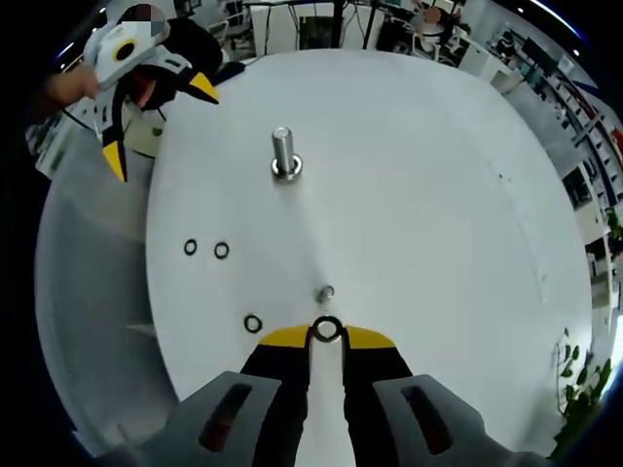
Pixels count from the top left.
checking depth order, the small bolt located at (325,292) or the spot at pixel (157,135) nearer the camera?
the small bolt located at (325,292)
How far from the camera would you say the spot at pixel (238,245) is in cm? Roughly is fine. Spell it out.
twenty centimetres
What's the as-the-crow-flies distance from the spot at pixel (157,135) to the small bolt located at (325,292) in cm? Roughly is fine. Spell it out.
thirty-nine centimetres
Checking: how far is the spot at pixel (342,99) from my camera right now in cm? Roughly is fine. Spell it out.
twenty-nine centimetres
What depth would a depth sensor at the camera report for the spot at pixel (439,209) in cm? Roughly is fine. Spell it out.
twenty-three centimetres
Taking depth into account, what's the distance between the spot at pixel (272,74) and the spot at pixel (342,99) in cm? Roughly is fine. Spell it out.
seventeen centimetres
Work out how far the spot at pixel (435,318) is from the camera's viewpoint. Measure in cm. Roughly is fine. Spell it out.
nineteen centimetres
